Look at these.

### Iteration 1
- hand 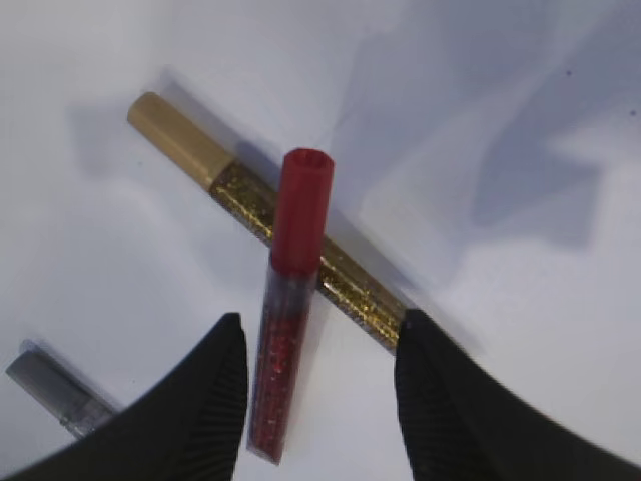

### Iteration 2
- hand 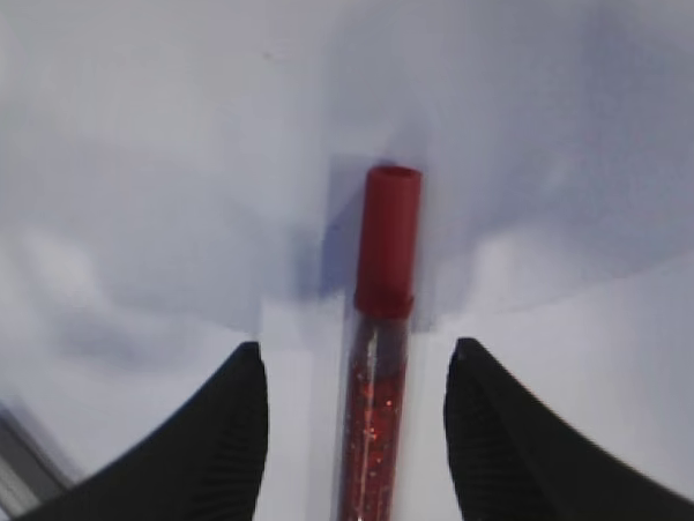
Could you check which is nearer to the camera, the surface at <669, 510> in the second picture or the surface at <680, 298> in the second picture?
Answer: The surface at <669, 510> in the second picture, I think.
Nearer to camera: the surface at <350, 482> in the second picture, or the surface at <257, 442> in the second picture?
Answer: The surface at <257, 442> in the second picture is in front.
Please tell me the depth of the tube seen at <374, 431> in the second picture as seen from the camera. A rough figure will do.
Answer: The tube seen at <374, 431> in the second picture sits about 14cm away.
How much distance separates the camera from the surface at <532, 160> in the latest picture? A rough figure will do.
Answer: 13cm or so.
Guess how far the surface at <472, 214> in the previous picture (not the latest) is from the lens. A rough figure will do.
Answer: 14cm.
